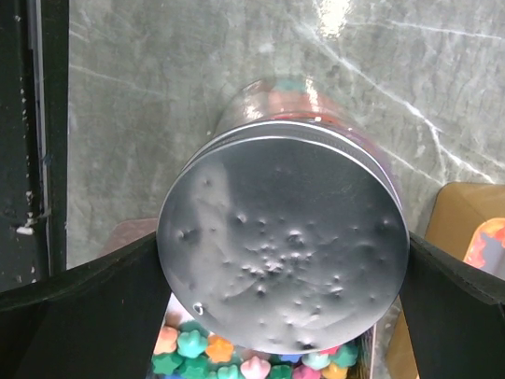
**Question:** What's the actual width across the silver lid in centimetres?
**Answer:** I'd say 7.8 cm.

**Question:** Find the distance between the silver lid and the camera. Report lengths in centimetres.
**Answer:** About 11.3 cm.

